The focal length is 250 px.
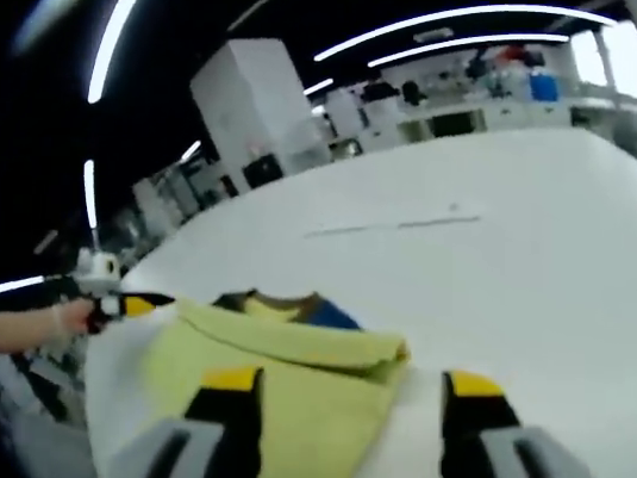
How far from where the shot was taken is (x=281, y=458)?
12.0 cm

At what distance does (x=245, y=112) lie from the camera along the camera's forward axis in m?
2.60

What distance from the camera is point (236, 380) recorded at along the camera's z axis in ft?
0.28

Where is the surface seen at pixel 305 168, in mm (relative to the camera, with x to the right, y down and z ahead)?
(-173, -871, 3016)

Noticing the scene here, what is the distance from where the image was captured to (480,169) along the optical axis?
1.329ft

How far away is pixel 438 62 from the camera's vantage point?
4301 mm

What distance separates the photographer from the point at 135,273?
1.10 m

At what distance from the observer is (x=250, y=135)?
8.984ft

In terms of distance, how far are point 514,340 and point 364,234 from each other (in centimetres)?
26.2

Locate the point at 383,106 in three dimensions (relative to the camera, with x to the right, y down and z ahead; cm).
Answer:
(58.8, -127.7, 209.0)

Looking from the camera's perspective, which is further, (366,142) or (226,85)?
(226,85)

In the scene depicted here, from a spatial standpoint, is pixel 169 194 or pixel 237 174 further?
pixel 169 194

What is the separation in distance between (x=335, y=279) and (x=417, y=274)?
0.330 ft

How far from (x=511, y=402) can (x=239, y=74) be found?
322.0 cm

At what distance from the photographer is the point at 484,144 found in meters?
0.55

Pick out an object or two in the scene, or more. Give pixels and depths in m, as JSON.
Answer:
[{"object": "garment", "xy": [301, 411], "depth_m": 0.152}, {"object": "white pillar", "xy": [260, 107], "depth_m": 2.540}]

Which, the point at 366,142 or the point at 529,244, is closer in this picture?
the point at 529,244

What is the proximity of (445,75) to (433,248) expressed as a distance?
6.31 m
